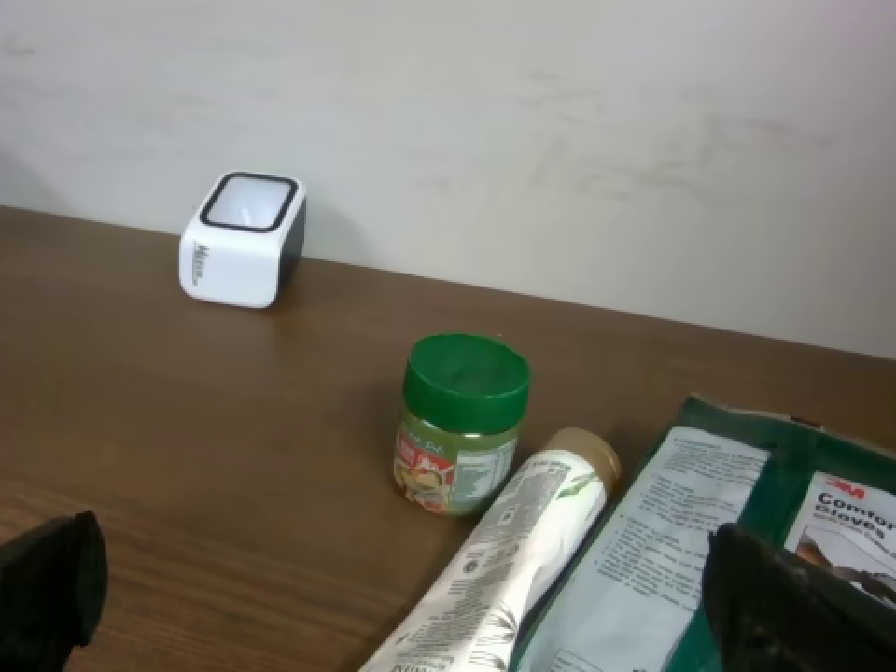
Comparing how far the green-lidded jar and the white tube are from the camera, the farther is the green-lidded jar.
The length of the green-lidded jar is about 9.9 centimetres.
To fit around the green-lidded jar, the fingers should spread 6.2 centimetres.
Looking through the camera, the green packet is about 26.9 centimetres away.
